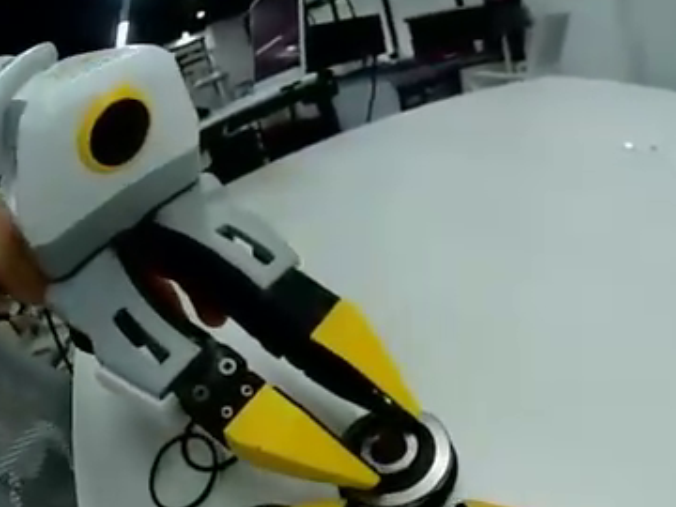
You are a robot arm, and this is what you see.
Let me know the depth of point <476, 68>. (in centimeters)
203.4 cm

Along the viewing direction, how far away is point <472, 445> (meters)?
0.130 m

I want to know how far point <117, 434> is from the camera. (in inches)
7.5 in

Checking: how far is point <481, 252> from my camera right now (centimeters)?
24.1 cm

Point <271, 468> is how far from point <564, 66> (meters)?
2.365 m

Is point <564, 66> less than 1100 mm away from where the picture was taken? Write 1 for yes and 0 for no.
0

